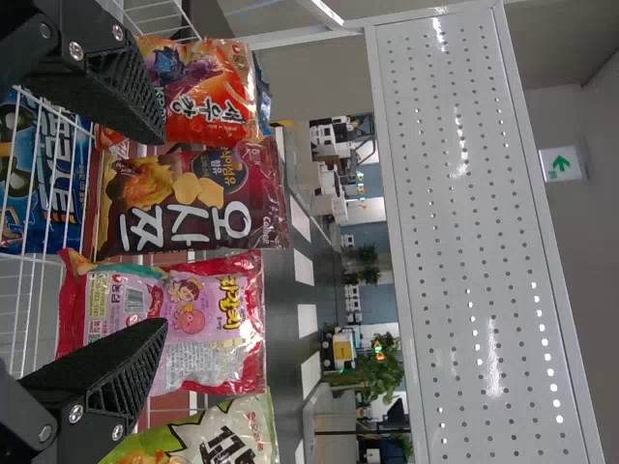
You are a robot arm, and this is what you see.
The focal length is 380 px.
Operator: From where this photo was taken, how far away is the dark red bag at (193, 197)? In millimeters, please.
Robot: Depth: 450 millimeters.
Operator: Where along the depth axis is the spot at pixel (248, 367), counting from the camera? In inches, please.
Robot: The spot at pixel (248, 367) sits about 18.0 inches away.
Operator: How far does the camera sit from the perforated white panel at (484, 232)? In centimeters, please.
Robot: About 46.8 centimeters.
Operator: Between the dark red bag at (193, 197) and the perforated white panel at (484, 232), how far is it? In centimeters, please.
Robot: I get 35.4 centimeters.
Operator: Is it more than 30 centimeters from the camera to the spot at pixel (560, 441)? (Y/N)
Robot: Y
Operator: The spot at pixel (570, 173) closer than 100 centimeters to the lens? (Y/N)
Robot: N
